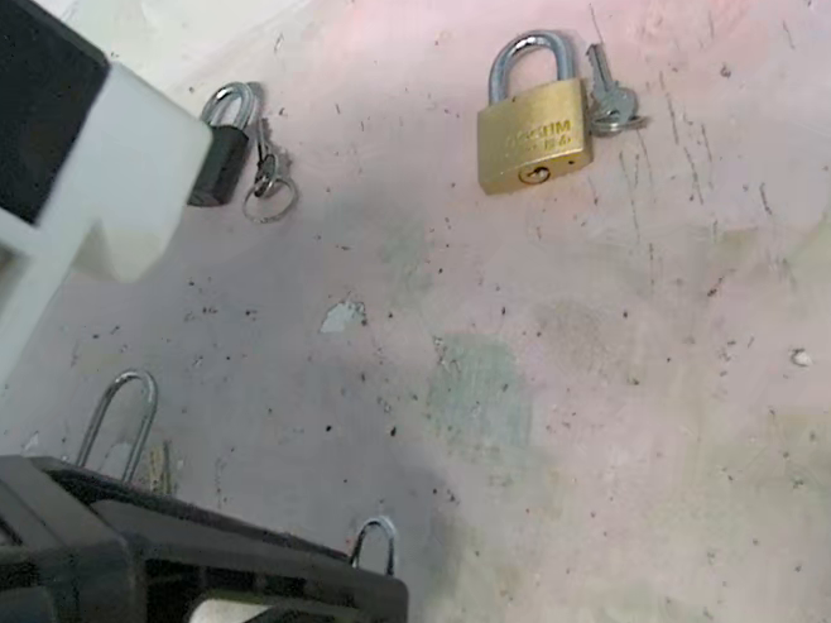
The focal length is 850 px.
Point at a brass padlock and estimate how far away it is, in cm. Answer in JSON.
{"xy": [529, 129], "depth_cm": 26.3}
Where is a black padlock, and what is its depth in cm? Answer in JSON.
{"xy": [235, 104], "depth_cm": 35.4}
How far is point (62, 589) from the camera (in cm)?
12.1
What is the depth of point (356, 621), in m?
0.197
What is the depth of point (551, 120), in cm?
26.0
